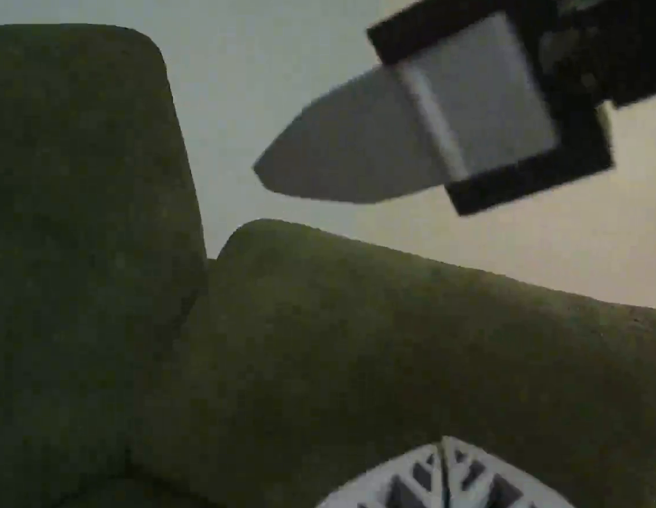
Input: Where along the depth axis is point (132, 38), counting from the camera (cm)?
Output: 67 centimetres
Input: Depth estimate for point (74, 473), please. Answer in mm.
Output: 528 millimetres
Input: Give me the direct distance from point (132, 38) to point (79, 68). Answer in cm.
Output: 10 centimetres
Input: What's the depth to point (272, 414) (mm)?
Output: 470 millimetres
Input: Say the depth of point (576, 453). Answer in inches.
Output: 14 inches
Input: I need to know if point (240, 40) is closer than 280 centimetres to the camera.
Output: Yes
